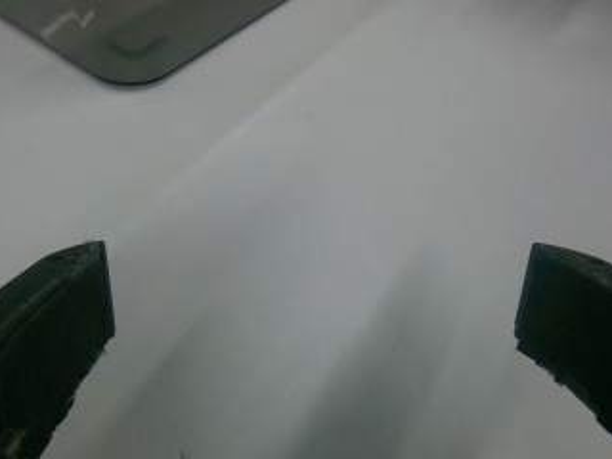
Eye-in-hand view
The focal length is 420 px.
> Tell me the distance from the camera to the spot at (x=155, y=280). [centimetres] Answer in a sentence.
As far as I can tell, the spot at (x=155, y=280) is 12.8 cm from the camera.
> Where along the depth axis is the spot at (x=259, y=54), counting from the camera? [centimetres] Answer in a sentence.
In camera coordinates, the spot at (x=259, y=54) has a depth of 19.7 cm.
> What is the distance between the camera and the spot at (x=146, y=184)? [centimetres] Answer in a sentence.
From the viewpoint of this photo, the spot at (x=146, y=184) is 14.7 cm away.
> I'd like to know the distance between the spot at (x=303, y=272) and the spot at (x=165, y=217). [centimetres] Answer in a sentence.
The distance from the spot at (x=303, y=272) to the spot at (x=165, y=217) is 5.1 cm.
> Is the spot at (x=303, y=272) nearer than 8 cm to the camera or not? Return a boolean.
false
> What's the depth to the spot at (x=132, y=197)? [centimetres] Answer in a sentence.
In camera coordinates, the spot at (x=132, y=197) has a depth of 14.3 cm.
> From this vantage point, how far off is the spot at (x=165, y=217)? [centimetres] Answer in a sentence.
The spot at (x=165, y=217) has a depth from the camera of 14.1 cm.
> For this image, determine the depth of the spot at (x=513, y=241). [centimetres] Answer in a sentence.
The spot at (x=513, y=241) sits 16.2 cm from the camera.
